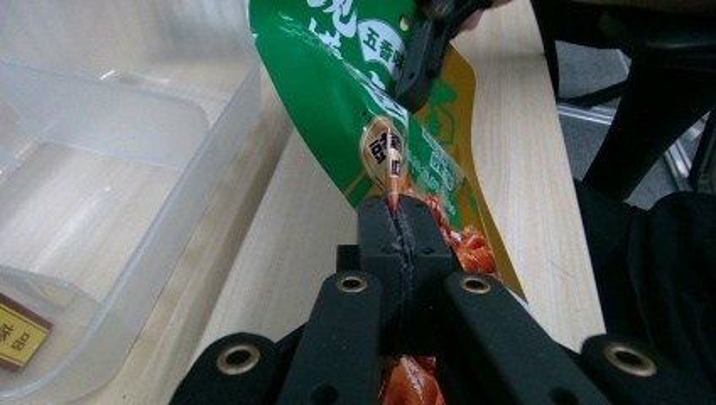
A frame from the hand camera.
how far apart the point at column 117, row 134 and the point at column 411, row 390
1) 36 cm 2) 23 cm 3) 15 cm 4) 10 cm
2
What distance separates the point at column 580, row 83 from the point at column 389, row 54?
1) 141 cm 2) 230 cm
1
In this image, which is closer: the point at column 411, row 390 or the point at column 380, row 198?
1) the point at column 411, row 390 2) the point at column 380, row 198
1
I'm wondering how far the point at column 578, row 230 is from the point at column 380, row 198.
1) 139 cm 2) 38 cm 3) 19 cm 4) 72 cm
3
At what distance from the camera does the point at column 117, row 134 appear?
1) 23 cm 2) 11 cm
1
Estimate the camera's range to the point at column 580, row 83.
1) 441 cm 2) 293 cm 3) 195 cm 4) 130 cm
4
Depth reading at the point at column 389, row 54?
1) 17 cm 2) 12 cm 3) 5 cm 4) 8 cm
1
